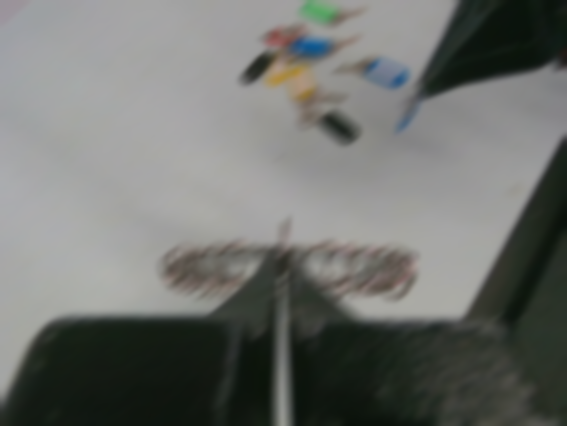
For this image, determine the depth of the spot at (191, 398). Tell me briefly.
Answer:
Somewhere near 1.2 inches.
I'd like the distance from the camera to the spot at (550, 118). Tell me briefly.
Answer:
Roughly 15.3 inches from the viewpoint.
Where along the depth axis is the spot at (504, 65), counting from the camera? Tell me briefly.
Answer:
It's roughly 9.1 inches from the lens.
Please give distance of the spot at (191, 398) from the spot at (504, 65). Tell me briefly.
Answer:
approx 11.0 inches
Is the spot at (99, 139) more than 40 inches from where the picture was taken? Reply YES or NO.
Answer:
NO
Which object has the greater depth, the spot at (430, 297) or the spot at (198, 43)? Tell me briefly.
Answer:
The spot at (198, 43) is farther.
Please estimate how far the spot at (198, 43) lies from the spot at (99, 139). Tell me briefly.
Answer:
Roughly 7.0 inches.
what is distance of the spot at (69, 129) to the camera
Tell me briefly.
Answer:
16.7 inches or so.
